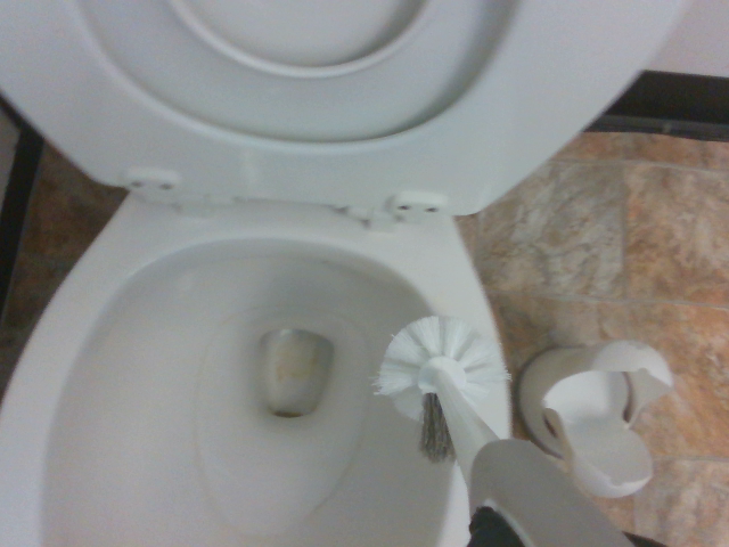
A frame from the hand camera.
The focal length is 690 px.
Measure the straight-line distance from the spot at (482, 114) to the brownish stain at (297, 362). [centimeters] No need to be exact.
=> 47 centimetres
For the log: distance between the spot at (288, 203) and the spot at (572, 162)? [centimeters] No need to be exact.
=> 57 centimetres
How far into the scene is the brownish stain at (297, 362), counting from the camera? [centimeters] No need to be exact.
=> 78 centimetres
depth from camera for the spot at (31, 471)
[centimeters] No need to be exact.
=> 47 centimetres
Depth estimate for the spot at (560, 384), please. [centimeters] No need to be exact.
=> 78 centimetres
